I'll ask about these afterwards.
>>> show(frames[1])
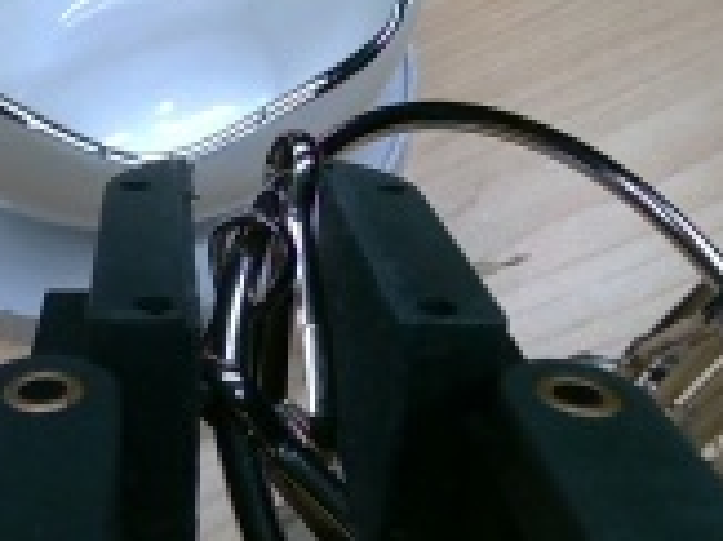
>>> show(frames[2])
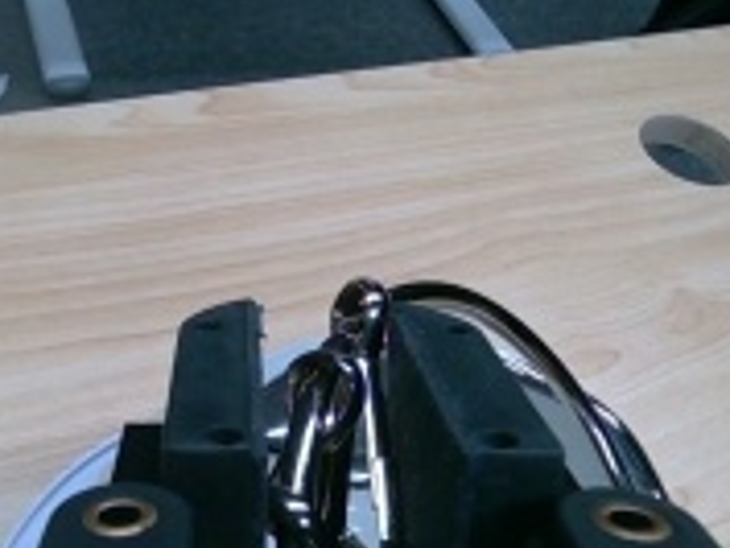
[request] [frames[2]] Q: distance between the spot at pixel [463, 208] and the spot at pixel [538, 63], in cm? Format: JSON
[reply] {"value_cm": 12.3}
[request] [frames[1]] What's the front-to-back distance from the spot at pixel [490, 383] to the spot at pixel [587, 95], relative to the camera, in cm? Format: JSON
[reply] {"value_cm": 21.3}
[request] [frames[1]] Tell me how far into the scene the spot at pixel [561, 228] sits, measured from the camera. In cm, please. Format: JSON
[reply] {"value_cm": 26.8}
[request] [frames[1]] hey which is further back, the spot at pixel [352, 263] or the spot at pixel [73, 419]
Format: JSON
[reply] {"value": "spot at pixel [352, 263]"}
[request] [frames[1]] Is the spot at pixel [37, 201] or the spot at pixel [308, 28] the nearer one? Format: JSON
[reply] {"value": "spot at pixel [37, 201]"}
